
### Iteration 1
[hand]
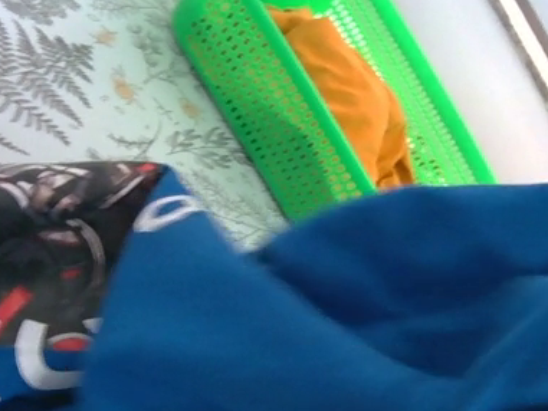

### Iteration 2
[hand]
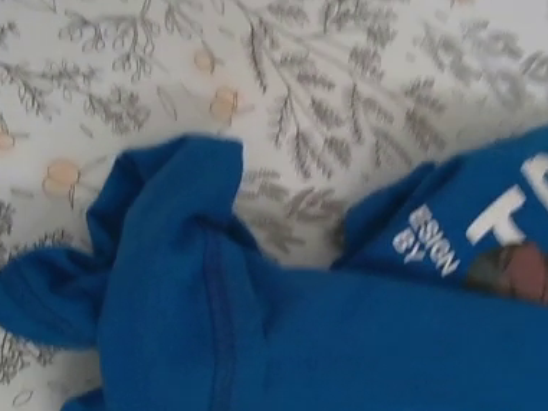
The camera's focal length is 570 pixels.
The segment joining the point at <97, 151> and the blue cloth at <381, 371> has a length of 133 millimeters.
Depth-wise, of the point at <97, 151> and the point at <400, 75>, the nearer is the point at <97, 151>.
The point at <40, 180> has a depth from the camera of 211 millimeters.
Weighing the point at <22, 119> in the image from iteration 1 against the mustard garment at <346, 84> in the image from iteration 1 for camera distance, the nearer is the point at <22, 119> in the image from iteration 1.
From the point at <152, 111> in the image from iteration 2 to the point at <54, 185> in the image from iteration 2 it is 47 millimeters.
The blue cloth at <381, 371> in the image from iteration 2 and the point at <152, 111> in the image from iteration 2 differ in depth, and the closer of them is the blue cloth at <381, 371> in the image from iteration 2.
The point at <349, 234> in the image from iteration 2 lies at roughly 236 millimeters from the camera.
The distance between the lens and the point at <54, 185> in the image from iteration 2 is 212 millimeters.
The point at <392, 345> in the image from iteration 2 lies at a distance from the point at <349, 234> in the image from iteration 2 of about 54 millimeters.
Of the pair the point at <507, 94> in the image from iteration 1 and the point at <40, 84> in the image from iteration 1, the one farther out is the point at <507, 94> in the image from iteration 1.
